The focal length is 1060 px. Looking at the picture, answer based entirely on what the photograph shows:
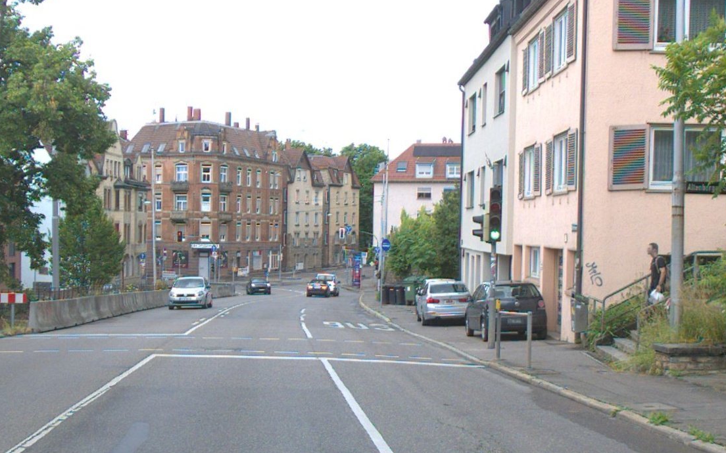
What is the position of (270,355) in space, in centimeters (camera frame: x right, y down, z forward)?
(-189, 251, 2151)

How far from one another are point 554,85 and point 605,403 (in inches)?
596

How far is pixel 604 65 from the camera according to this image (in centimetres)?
2409

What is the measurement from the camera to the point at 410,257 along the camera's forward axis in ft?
160

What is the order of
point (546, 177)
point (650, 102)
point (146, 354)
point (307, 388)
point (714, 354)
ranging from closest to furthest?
1. point (307, 388)
2. point (714, 354)
3. point (146, 354)
4. point (650, 102)
5. point (546, 177)

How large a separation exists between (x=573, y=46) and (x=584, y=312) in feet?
21.2

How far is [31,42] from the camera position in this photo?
3693 cm

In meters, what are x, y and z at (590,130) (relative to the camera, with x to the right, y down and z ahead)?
(5.04, -2.04, 24.11)

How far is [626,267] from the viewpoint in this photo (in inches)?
949

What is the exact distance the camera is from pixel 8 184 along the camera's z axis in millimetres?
36535

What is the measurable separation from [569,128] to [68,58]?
58.8 feet

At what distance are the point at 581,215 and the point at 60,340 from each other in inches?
503

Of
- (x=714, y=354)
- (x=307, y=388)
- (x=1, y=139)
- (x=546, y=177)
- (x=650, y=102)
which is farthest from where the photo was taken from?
(x=1, y=139)

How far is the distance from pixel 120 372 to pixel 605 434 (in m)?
8.36

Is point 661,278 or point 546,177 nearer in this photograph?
point 661,278

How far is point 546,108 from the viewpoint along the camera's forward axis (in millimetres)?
29140

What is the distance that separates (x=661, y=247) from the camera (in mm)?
21656

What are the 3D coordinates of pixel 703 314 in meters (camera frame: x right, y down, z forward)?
(5.70, 1.42, 18.13)

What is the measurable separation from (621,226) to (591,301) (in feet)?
5.67

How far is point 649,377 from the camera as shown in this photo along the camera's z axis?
58.5 ft

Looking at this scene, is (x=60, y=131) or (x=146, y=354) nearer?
(x=146, y=354)

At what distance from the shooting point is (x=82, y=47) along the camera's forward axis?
117 ft

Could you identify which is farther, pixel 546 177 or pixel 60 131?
pixel 60 131
